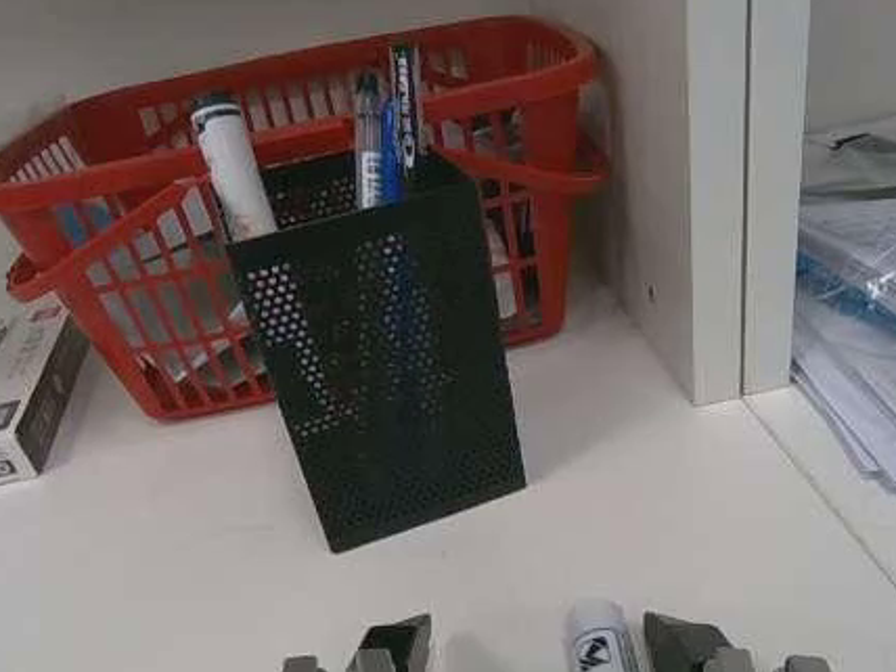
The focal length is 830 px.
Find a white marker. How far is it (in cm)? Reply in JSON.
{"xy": [603, 668], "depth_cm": 20.3}
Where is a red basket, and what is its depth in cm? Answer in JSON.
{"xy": [70, 183], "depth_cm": 28.0}
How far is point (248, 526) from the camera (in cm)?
29.8
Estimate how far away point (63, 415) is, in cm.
39.0
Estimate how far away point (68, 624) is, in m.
0.270
